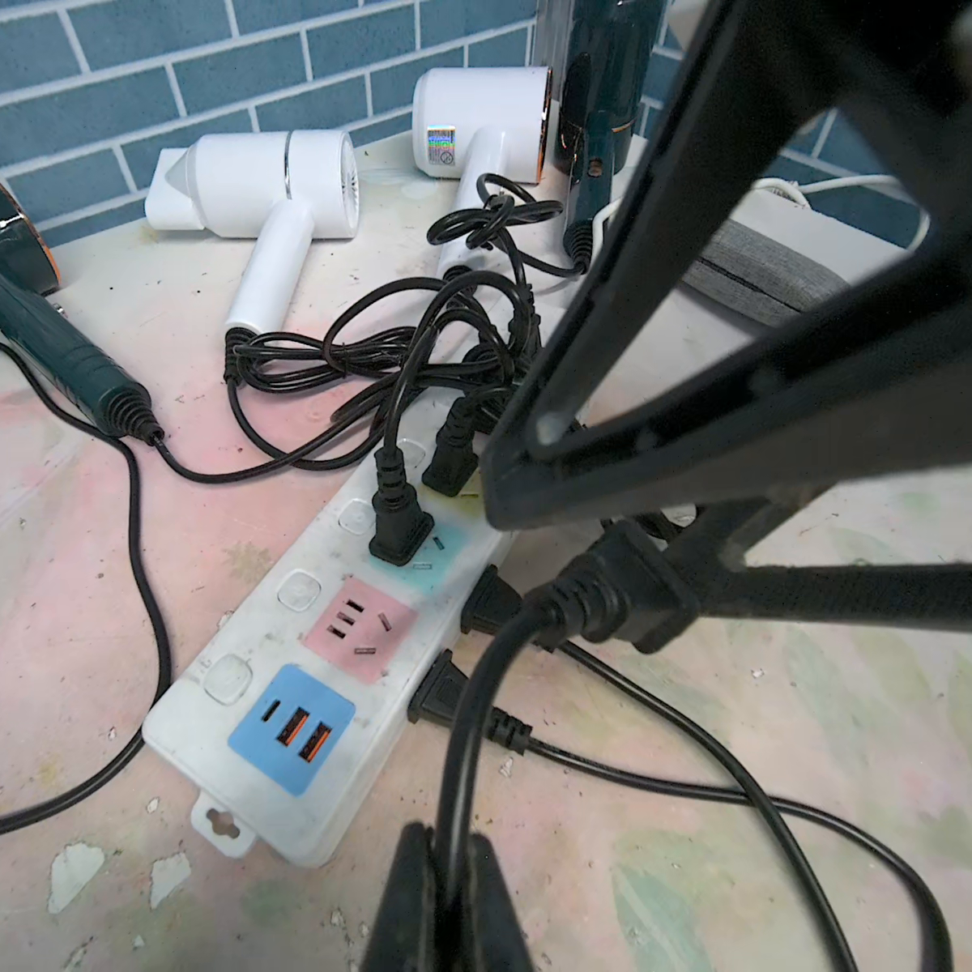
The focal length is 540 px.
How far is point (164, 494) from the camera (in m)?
0.287
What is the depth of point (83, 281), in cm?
39.4
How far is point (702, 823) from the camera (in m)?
0.196
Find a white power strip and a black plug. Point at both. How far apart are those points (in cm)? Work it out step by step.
White power strip: at (279, 720), depth ≈ 18.9 cm
Black plug: at (451, 467), depth ≈ 23.8 cm
Difference in the image plane ≈ 10.6 cm
Depth difference = 23.8 - 18.9 = 4.9 cm
Distance = √(difference in the image plane² + depth difference²) = √(10.6² + 4.9²) = 11.7 cm
